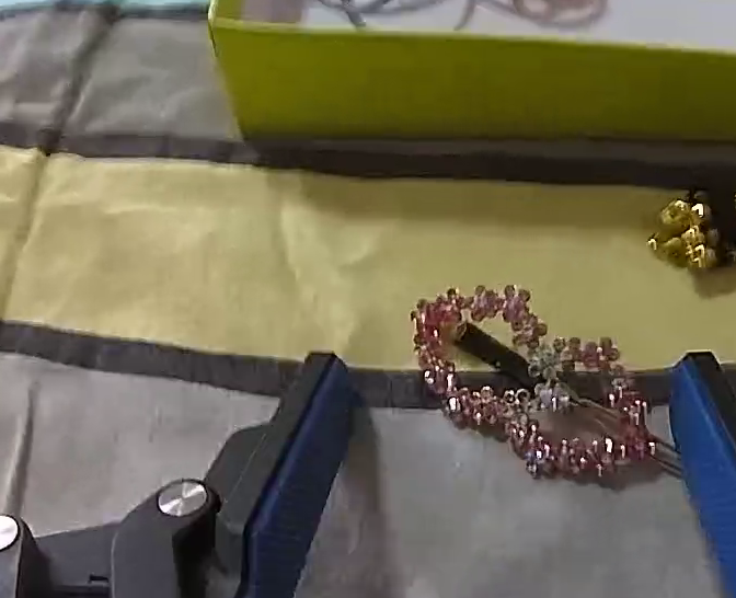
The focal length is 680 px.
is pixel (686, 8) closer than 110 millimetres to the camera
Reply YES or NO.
NO

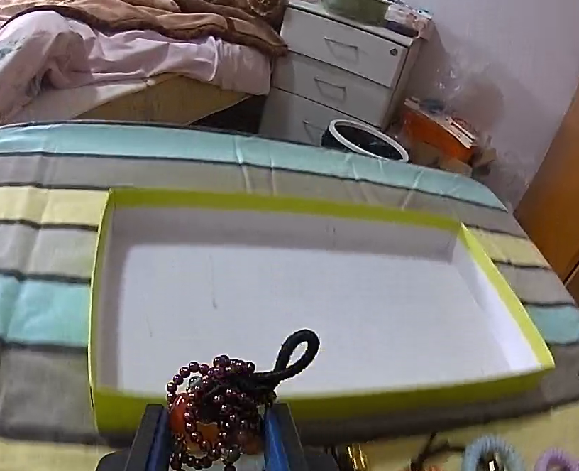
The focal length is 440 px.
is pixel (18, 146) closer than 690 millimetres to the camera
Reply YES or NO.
YES

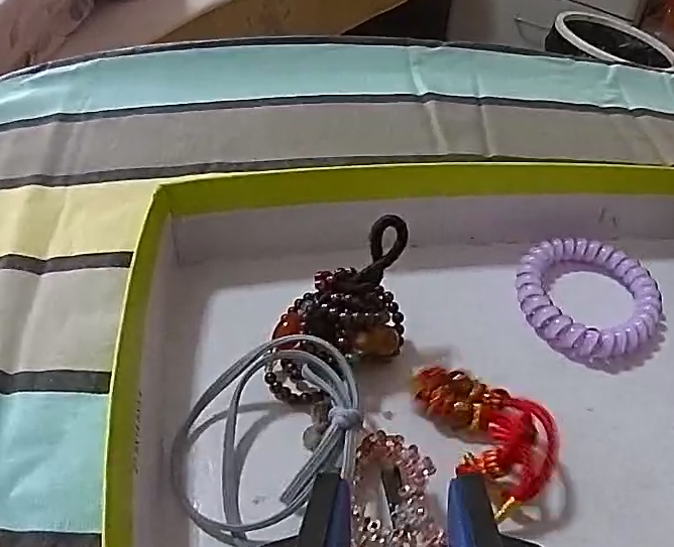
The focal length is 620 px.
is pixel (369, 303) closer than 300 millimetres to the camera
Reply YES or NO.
YES

